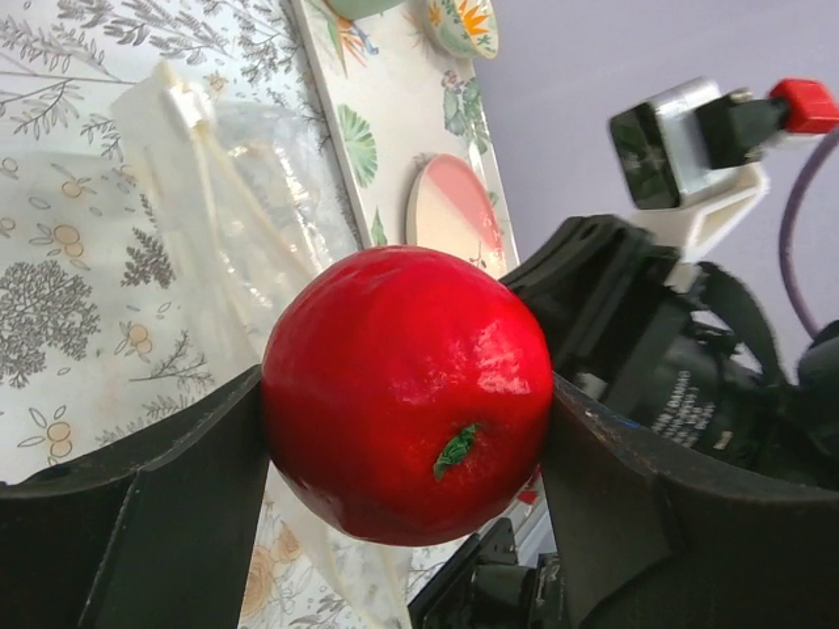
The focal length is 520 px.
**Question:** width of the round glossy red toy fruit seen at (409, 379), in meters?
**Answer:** 0.07m

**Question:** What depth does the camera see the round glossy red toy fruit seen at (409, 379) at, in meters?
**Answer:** 0.10m

